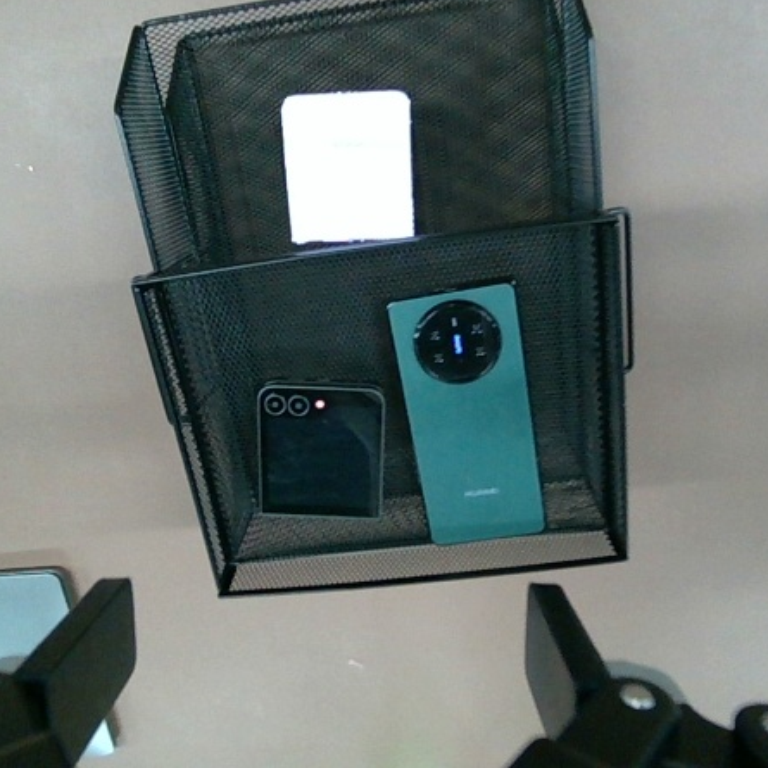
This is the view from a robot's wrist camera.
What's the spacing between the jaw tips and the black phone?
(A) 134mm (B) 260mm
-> (B) 260mm
